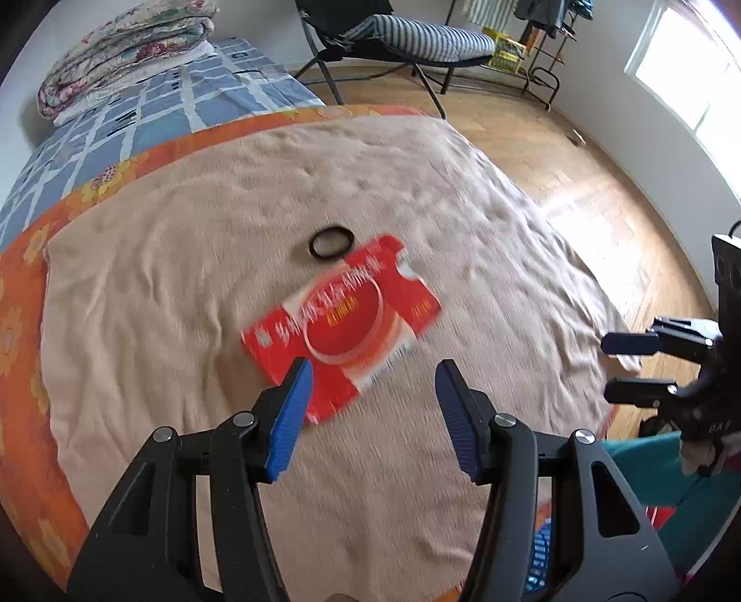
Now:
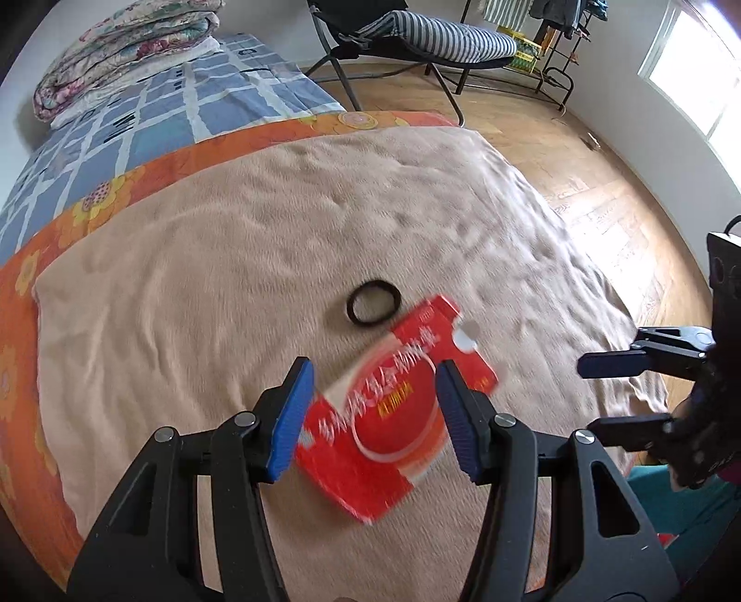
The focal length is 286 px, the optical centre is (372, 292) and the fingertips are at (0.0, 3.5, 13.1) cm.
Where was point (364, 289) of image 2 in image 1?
[324, 233]
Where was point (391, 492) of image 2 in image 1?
[336, 393]
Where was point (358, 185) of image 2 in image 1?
[327, 160]
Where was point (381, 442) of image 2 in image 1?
[328, 345]
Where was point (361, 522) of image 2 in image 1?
[309, 423]
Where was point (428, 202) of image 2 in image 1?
[387, 172]
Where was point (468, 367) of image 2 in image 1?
[409, 290]
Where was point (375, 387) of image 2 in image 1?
[325, 300]
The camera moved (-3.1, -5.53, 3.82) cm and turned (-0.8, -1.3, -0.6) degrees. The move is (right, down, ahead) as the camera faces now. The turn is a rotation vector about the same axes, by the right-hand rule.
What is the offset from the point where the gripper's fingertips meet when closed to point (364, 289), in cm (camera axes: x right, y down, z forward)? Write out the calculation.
Match in image 1: (324, 233)
Lens distortion: small
Corrected for the turn = (324, 233) rotated by (0.8, 1.3, 0.6) degrees = (331, 229)
Disparity in y = 229 - 289 = -60 px
Pixels from centre = 229 - 292 = -63 px
Depth = (focal length * move down - pixels from centre * move ahead) / disparity = (286 * (-5.53) - (-63) * 3.82) / (-60) = (-1581.58 - (-240.66)) / (-60) = -1340.92 / (-60) = 22.3 cm
Right of the camera = (x - centre x) * depth / focal length = (364 - 372) * 22.3 / 286 = -0.6 cm
Down from the camera = (y - centre y) * depth / focal length = (289 - 292) * 22.3 / 286 = -0.2 cm
Offset = (right, down, depth) - fingertips = (-0.6, -0.2, 22.3) - (0.0, 3.5, 13.1) = (-0.6, -3.7, 9.2) cm
Would the fingertips close on that exact spot? no
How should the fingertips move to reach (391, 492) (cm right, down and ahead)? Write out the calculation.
Match in image 1: (336, 393)
Lens distortion: too large to triangulate
Estimated depth: about 13.7 cm
Right of the camera: about 1.1 cm
Down from the camera: about 11.6 cm
Offset = (right, down, depth) - fingertips = (1.1, 11.6, 13.7) - (0.0, 3.5, 13.1) = (1.1, 8.1, 0.6) cm
Would the fingertips close on that exact spot? no
